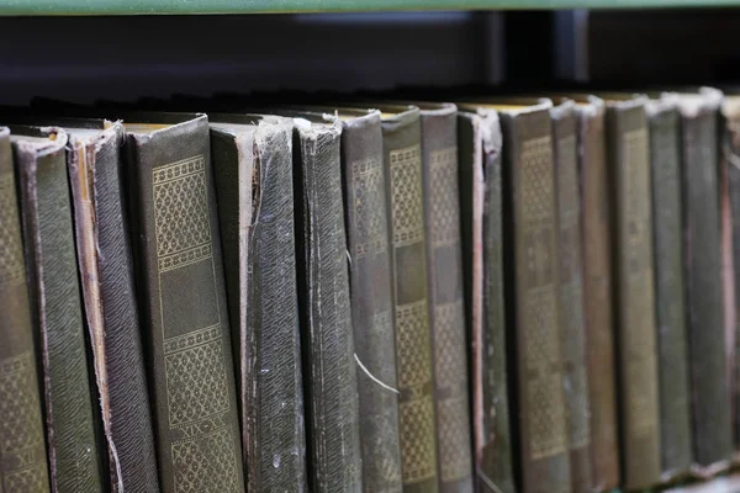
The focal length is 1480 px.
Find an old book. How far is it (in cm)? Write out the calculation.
Position in the image: (633, 292)
Opposite edges: (625, 96), (640, 484)
Size in the image = sqrt((640 - 625)**2 + (484 - 96)**2) = 388 px
Actual size ~ 20.5 cm
Distance = focal length * actual size / size in the image = 1480 * 20.5 / 388 = 78.2 cm
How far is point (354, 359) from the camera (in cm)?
68.0
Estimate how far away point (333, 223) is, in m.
0.662
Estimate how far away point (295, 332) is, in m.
0.656
